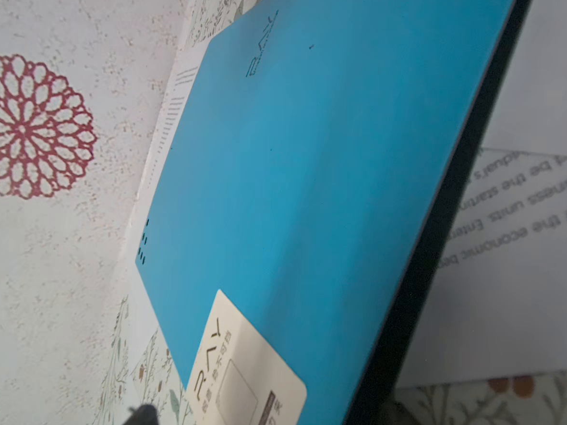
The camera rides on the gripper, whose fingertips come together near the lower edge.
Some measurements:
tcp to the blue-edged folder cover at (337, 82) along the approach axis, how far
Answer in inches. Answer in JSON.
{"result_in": 3.1}
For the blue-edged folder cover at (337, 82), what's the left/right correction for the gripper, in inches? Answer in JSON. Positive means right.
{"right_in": 1.1}
